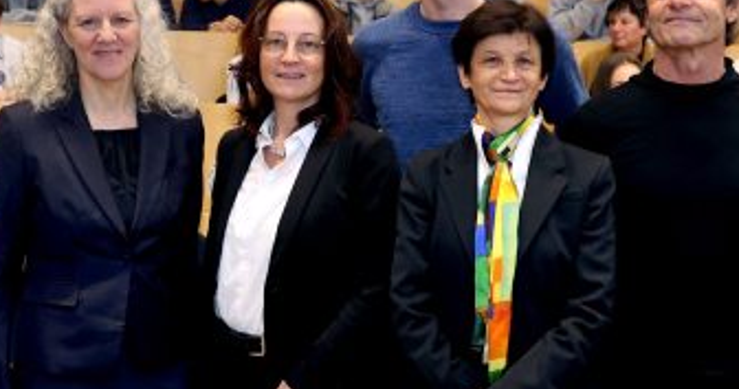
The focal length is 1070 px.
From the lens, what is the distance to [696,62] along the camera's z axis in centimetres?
185

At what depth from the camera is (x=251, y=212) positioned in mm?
1765

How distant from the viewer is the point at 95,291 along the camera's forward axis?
1.67 metres

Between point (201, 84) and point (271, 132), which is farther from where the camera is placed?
point (201, 84)

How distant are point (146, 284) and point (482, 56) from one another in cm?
67

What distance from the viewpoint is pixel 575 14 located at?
18.7 ft

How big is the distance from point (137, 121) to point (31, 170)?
201 millimetres

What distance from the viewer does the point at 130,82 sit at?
181cm

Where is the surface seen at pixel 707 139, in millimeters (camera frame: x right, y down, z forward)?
(538, -86, 1798)

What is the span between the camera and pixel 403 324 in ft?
5.54

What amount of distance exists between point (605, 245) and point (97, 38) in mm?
872

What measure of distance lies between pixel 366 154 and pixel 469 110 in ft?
1.03

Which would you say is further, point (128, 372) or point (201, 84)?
point (201, 84)

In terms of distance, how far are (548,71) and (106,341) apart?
2.82ft

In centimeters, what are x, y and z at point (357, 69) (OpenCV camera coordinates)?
(-2, -22, 188)

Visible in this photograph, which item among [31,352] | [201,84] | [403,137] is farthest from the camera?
[201,84]

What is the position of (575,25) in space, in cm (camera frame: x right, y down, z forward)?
(103, -86, 565)

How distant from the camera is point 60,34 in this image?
1.79 metres

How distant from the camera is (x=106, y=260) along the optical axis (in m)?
1.68

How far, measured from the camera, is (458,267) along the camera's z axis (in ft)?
5.59

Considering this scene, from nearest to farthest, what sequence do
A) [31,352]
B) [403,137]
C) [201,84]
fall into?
1. [31,352]
2. [403,137]
3. [201,84]

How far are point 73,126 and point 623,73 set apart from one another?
8.02ft
